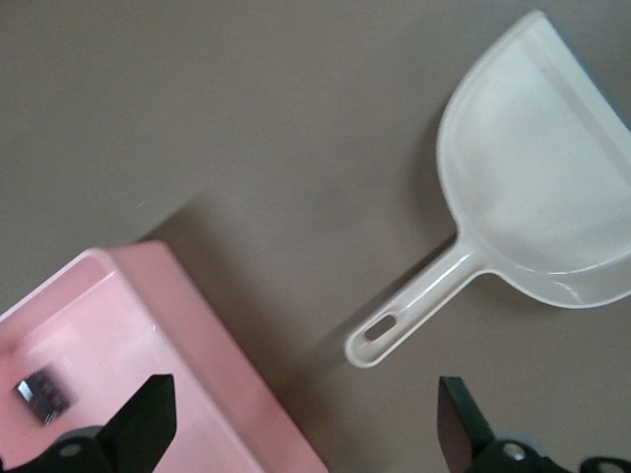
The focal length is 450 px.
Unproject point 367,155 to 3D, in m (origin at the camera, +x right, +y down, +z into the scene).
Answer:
(0.047, -0.072, 0.399)

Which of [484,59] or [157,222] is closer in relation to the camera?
[484,59]

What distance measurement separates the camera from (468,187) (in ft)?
1.25

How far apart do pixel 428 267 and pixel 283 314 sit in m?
0.15

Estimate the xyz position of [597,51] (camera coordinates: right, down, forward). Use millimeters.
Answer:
(235, -155, 358)

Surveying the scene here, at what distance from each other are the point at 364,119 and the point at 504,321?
225 mm

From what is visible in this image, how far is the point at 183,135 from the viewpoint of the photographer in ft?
1.38

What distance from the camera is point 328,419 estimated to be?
44.2 cm

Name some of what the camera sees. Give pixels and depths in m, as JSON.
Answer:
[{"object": "dark block", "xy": [43, 397], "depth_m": 0.478}, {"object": "bin", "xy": [136, 334], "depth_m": 0.462}]

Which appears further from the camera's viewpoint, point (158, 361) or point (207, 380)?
point (158, 361)

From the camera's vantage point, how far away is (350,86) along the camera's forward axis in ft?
1.29

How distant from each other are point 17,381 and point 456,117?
52.2 centimetres

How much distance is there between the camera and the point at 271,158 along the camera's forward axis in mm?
412

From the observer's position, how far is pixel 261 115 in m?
0.41

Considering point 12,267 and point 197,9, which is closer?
point 197,9

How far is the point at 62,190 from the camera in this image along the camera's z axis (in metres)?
0.45

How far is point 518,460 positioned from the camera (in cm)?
9.9

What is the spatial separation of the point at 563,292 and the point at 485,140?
14.8 centimetres
